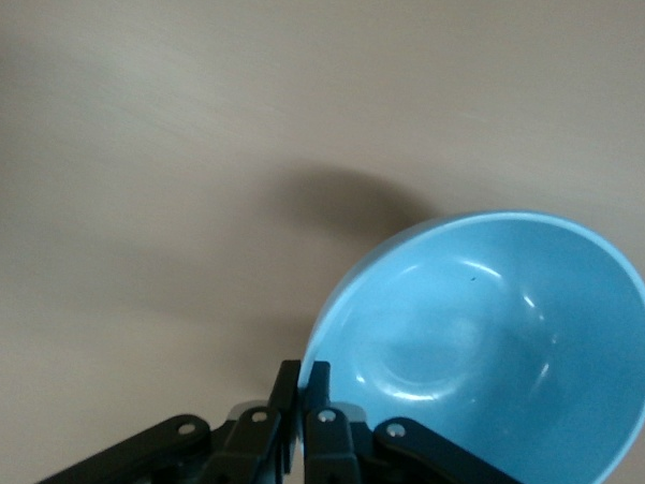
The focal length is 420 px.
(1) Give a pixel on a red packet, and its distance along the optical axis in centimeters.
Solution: red packet not visible
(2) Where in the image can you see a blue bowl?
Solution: (499, 357)
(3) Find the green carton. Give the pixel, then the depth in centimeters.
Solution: no green carton in view
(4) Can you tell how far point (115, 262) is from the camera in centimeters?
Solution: 22 cm
